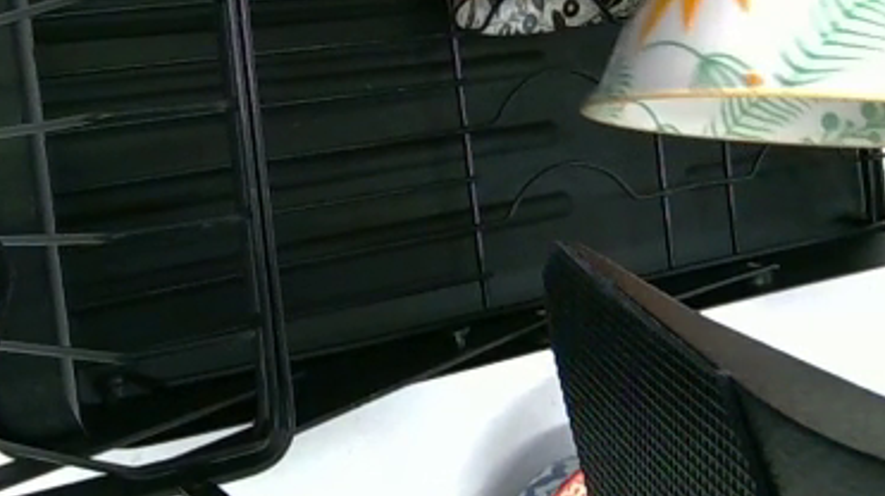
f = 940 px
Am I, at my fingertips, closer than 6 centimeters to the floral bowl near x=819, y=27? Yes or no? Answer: no
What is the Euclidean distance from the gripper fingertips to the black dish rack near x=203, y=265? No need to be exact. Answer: 19 centimeters away.
